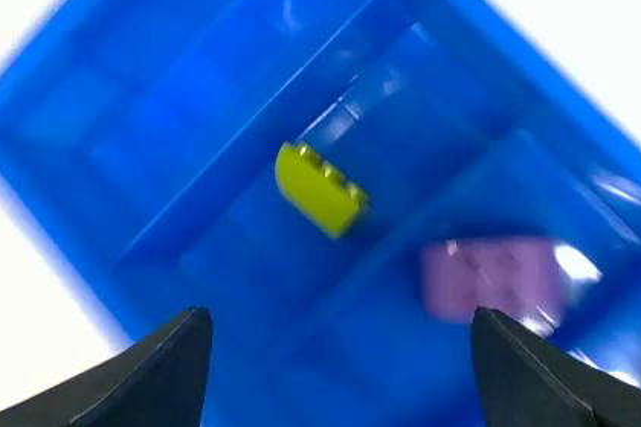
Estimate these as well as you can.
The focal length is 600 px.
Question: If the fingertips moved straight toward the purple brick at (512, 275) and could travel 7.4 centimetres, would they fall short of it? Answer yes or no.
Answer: Yes

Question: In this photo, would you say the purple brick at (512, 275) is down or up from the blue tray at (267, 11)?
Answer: Down

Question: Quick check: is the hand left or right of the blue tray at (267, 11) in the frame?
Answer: Right

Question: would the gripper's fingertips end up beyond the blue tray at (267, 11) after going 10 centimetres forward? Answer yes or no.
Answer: No

